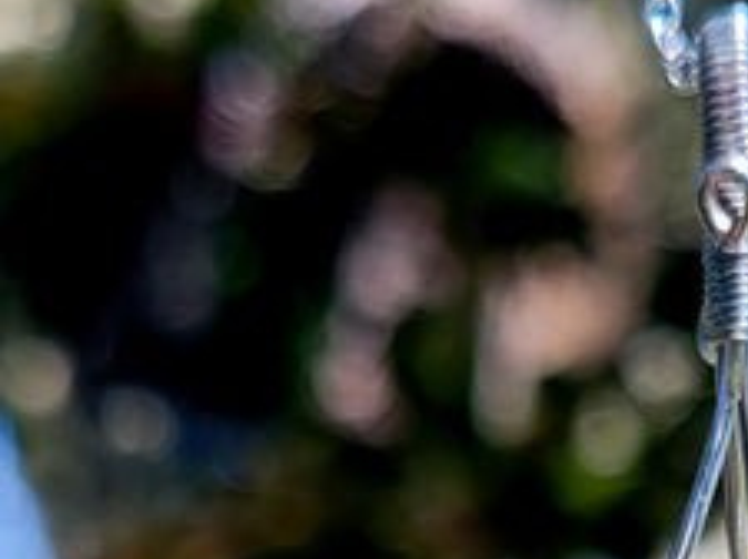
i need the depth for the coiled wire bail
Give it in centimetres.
15.6 centimetres
